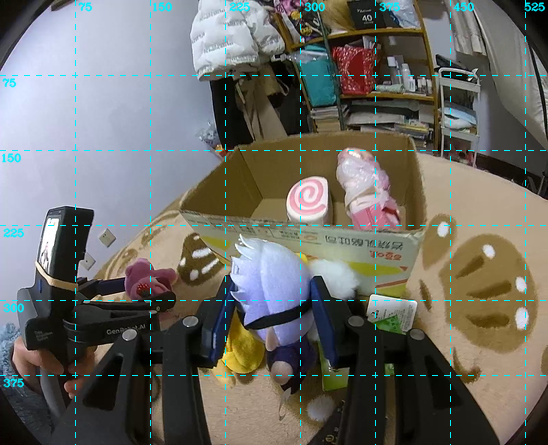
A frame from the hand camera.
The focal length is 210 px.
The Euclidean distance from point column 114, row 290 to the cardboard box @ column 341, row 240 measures 0.268 m.
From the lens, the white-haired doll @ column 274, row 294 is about 0.100 m away.
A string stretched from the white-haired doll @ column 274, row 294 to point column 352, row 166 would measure 0.149 m.
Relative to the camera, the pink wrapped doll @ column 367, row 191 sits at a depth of 0.172 m.
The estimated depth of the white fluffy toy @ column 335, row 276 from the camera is 0.135 m.
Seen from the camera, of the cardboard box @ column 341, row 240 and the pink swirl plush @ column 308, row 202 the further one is the pink swirl plush.
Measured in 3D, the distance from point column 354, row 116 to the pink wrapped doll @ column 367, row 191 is 1.000 m.
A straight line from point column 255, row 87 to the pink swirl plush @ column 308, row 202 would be 1.042 m long.
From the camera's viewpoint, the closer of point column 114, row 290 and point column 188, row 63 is point column 114, row 290.
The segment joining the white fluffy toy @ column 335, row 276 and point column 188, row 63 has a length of 1.474 m.
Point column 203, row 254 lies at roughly 0.326 m from the camera.
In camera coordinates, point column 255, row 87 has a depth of 0.969 m.
